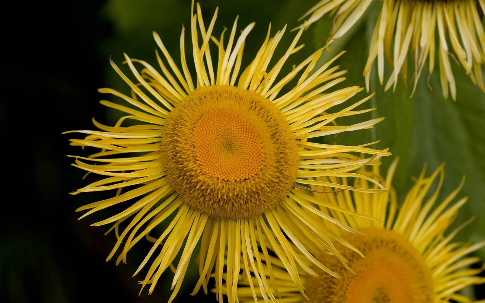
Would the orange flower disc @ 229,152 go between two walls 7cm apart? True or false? True
